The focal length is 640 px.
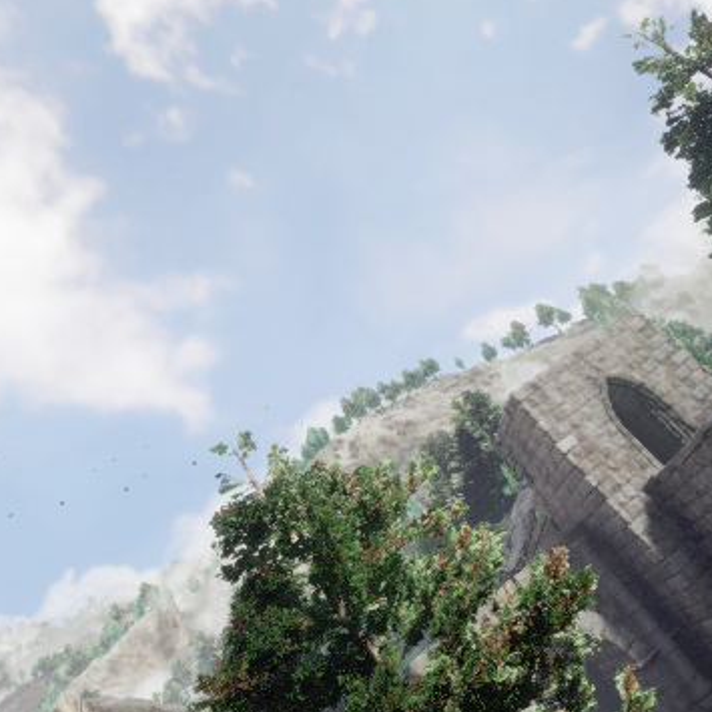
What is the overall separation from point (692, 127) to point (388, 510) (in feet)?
37.5

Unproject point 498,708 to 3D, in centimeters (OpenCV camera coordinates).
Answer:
(177, 427, 900)

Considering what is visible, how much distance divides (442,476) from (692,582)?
136ft

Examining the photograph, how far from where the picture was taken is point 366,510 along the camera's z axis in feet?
33.7

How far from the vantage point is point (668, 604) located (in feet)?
69.1

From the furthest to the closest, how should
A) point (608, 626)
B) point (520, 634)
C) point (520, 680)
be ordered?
point (608, 626), point (520, 680), point (520, 634)

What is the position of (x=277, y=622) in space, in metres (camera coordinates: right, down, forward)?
(-1.09, 3.53, 9.61)

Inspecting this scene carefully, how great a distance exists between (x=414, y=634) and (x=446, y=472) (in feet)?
169

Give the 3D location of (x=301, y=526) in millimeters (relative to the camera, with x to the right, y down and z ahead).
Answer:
(-716, 2112, 8880)

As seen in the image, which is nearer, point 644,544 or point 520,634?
point 520,634

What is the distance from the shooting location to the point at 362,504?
996 centimetres

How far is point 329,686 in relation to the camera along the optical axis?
372 inches

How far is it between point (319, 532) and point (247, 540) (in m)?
1.75

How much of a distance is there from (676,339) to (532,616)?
54332mm

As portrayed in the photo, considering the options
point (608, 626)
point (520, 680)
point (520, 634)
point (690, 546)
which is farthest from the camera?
point (608, 626)

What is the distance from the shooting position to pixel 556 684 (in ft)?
33.2

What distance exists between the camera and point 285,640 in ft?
29.8

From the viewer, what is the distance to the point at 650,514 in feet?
67.0

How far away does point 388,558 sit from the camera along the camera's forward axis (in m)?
9.29

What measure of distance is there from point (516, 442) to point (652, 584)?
5805 mm

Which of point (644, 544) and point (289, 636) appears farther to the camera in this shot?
point (644, 544)

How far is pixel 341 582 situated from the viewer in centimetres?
967

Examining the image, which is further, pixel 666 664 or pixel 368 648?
pixel 666 664
